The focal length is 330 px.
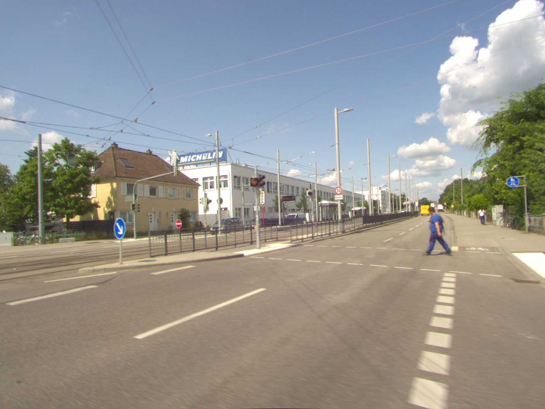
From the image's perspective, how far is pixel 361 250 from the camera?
13982mm

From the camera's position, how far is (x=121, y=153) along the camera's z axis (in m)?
39.5

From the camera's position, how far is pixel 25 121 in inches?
512

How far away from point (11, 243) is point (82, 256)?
1842cm

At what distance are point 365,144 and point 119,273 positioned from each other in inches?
1198

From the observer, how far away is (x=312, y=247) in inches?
603

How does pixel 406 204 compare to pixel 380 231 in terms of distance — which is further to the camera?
pixel 406 204

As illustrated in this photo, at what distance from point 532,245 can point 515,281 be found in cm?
803

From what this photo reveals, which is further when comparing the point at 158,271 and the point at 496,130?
the point at 496,130

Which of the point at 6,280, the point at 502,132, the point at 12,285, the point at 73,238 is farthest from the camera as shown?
the point at 73,238

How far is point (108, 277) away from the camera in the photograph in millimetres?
8047

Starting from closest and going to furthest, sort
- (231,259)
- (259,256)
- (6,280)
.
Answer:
1. (6,280)
2. (231,259)
3. (259,256)

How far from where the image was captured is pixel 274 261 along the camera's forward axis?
10818mm

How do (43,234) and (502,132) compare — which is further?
(43,234)

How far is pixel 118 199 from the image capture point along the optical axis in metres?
34.8

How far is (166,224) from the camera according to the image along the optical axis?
40710mm

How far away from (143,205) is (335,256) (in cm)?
3056

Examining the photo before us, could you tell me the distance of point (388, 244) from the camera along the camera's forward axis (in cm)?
1660

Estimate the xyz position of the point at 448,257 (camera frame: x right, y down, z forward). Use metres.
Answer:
(6.26, 1.79, 11.73)

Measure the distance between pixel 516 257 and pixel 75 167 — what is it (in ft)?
107

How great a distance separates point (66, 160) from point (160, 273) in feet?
94.1

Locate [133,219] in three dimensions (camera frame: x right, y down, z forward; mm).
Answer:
(-15067, 1576, 36566)

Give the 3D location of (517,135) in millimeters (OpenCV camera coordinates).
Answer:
(17035, -4599, 22968)
